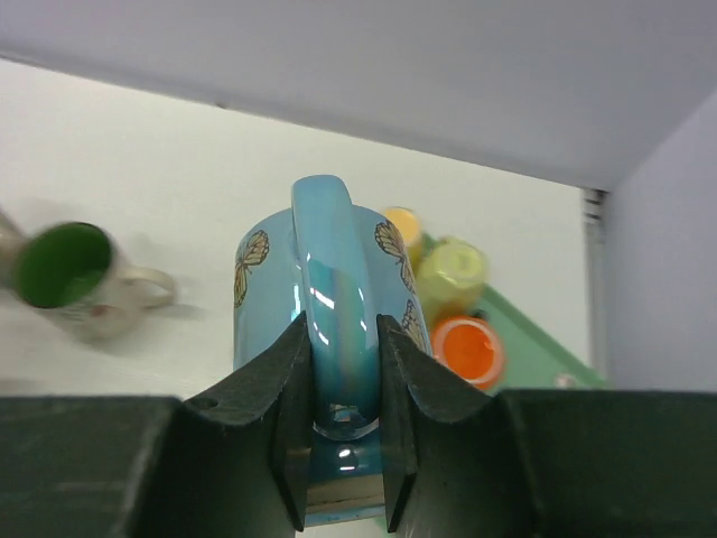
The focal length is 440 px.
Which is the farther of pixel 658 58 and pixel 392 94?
pixel 392 94

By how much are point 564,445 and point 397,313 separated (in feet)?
0.381

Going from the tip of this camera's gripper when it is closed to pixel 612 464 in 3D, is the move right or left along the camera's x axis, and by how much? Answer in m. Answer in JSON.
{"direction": "right", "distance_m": 0.021}

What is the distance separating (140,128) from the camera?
2.212 feet

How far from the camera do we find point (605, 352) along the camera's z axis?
23.49 inches

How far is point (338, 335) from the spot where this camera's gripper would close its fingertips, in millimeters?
32

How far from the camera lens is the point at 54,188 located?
61.2 centimetres

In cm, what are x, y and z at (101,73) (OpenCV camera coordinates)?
(-41.9, -31.9, 71.7)

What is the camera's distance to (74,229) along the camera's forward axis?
47.4 cm

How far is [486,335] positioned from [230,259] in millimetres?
339

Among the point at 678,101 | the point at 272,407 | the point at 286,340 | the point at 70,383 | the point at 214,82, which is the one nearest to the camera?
the point at 272,407

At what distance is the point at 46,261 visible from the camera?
0.486m

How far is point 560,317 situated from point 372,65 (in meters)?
0.428

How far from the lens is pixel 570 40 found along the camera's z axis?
0.516m

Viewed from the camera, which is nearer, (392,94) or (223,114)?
(392,94)

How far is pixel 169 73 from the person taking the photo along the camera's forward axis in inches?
27.23

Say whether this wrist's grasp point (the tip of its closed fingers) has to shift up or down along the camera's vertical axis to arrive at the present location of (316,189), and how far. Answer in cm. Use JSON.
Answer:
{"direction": "up", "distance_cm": 4.5}

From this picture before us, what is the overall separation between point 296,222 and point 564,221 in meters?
0.624

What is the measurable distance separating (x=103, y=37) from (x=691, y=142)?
83.4 centimetres

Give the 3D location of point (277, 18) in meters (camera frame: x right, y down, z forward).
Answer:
(-0.103, -0.324, 0.570)

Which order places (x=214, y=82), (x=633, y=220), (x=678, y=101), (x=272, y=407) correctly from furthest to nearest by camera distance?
(x=214, y=82), (x=633, y=220), (x=678, y=101), (x=272, y=407)

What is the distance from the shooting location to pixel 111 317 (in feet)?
1.591

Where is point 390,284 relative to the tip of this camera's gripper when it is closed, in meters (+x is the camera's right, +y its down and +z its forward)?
(0.015, -0.013, 0.007)

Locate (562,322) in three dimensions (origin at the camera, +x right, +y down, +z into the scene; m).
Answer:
(0.277, 0.073, 0.588)

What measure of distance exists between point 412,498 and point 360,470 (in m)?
0.058

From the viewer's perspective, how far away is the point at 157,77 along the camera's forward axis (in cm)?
70.7
